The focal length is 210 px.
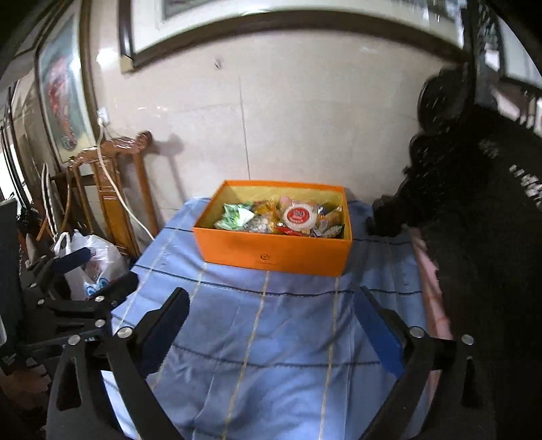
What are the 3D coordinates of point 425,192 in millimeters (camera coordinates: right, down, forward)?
(391, -96, 423)

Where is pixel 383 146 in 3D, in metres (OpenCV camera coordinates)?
(0.296, -0.224, 0.472)

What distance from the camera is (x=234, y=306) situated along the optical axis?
0.41 meters

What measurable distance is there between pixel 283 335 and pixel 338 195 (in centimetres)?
38.5

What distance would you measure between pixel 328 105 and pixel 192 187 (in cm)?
53.7

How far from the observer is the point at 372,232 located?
543 millimetres

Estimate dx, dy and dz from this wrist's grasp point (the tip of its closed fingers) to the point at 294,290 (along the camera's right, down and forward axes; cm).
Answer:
(4.5, 9.3, 30.6)

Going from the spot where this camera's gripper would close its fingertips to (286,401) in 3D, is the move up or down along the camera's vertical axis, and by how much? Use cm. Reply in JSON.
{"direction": "down", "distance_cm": 24.5}

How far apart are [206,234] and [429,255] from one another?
53.1 centimetres

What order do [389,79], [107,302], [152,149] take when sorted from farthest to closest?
[152,149] > [389,79] > [107,302]

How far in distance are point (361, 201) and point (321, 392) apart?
1.731 ft

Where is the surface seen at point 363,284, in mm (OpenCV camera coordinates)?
(205, 123, 428)

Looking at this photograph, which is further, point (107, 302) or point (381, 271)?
point (381, 271)

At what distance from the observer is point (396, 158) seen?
1.578ft

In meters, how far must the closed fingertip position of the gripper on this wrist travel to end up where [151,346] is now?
0.08

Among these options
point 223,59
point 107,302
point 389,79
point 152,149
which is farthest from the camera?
point 152,149

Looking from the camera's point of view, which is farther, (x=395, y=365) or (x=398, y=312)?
(x=398, y=312)

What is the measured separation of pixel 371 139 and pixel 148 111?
2.350ft

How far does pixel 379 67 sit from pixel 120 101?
0.86 metres

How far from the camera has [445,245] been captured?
0.37 metres

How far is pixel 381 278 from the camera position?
0.43 meters

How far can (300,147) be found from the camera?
21.34 inches

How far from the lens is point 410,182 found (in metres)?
0.42

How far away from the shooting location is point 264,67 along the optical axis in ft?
1.35

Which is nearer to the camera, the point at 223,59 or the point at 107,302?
the point at 107,302

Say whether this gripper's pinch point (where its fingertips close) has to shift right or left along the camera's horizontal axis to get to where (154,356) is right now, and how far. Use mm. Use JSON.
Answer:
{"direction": "left", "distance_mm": 52}

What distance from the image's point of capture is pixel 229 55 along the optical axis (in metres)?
0.40
